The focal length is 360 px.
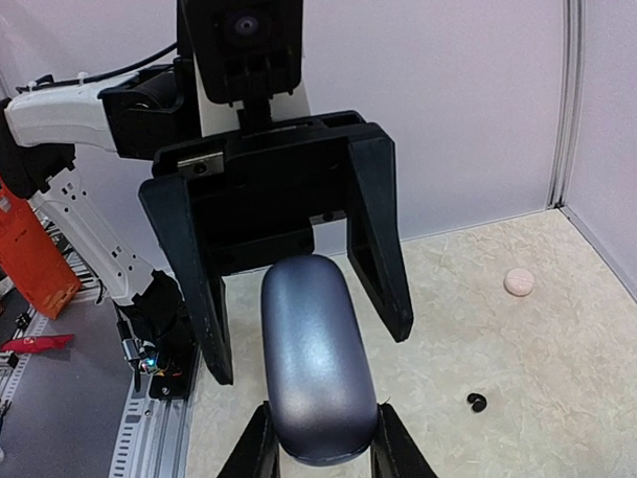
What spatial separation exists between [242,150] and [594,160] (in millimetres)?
666

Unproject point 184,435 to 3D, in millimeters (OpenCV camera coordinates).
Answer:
(-186, 273, 420)

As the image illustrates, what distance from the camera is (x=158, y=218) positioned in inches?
4.80

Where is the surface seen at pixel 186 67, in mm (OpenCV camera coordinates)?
(-83, -108, 197)

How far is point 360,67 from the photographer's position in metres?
0.502

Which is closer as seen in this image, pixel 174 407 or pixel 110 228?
pixel 110 228

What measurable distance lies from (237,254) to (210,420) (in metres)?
0.376

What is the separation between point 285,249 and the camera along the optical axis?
17.6cm

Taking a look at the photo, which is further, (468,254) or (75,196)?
(468,254)

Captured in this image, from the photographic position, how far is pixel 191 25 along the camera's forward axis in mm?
87

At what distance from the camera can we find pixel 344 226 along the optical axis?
0.651m

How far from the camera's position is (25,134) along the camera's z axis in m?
0.275

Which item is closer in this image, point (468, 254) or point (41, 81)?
point (41, 81)

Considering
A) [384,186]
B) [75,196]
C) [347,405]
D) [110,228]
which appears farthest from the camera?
[110,228]

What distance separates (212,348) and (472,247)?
1.886 ft

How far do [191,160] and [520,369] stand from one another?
0.456 meters

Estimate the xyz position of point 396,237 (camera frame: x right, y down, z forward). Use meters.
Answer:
(0.028, 0.000, 0.124)

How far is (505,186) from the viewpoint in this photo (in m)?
0.648

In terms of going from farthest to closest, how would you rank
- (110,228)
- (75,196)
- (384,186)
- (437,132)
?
(437,132) > (110,228) > (75,196) > (384,186)

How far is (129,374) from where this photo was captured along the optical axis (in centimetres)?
51.8

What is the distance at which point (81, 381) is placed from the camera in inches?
20.33

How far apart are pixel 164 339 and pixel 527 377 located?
50.9 centimetres

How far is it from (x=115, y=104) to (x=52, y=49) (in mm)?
421
